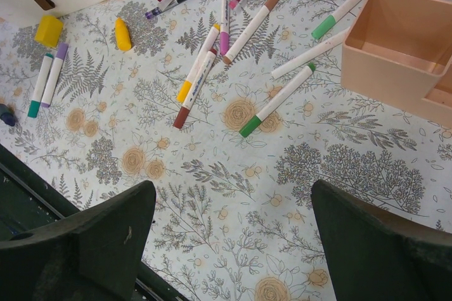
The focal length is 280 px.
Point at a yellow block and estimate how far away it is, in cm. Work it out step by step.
Pixel: (49, 28)
Edge pixels: (44, 45), (53, 16)
Size in the image = sqrt((53 - 44)^2 + (45 - 16)^2) = 30 px
Actual size: about 5.4 cm
Depth = focal length * actual size / size in the image = 280 * 5.4 / 30 = 50.4 cm
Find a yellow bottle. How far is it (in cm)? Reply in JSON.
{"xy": [120, 28], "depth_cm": 44.2}
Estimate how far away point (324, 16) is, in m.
0.35
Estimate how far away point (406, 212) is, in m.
0.28
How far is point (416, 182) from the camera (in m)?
0.28
